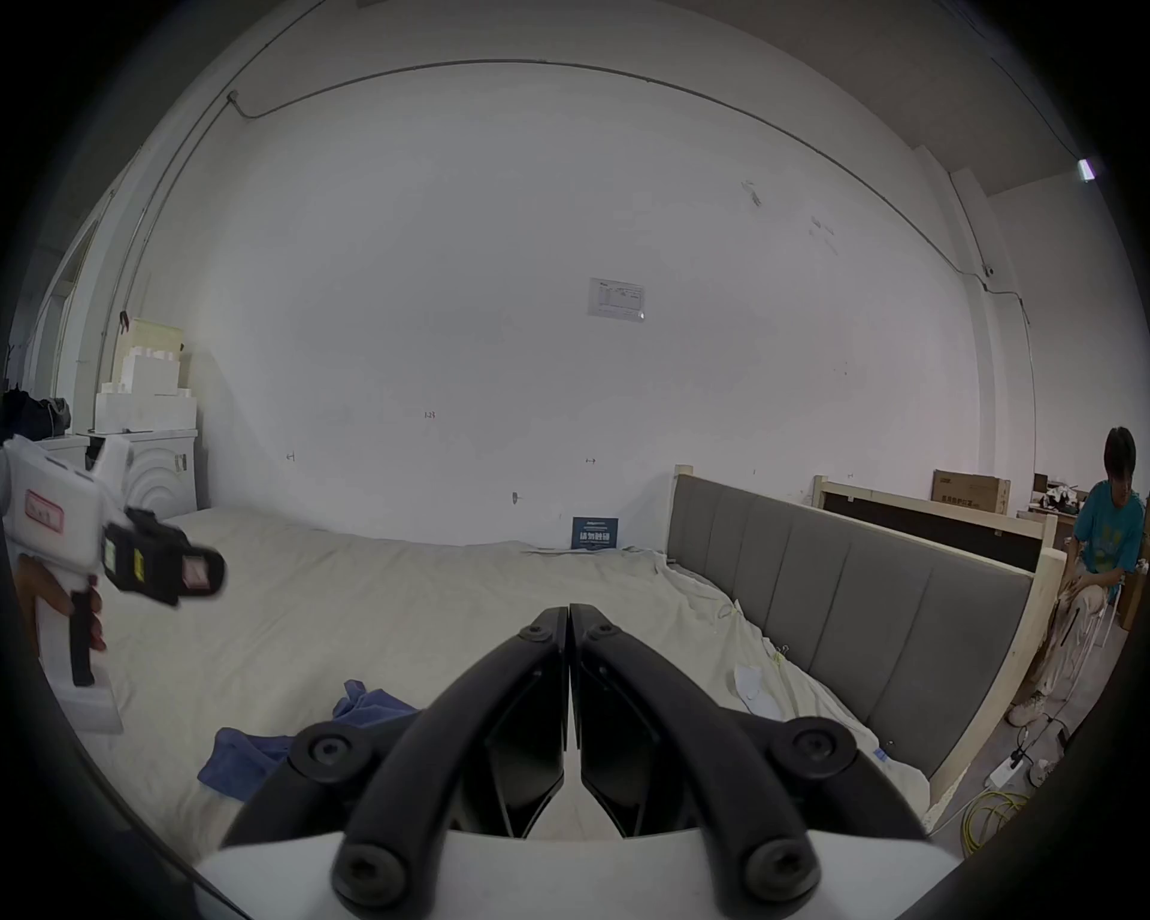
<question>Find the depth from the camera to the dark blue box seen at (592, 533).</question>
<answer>The depth is 1.298 m.</answer>
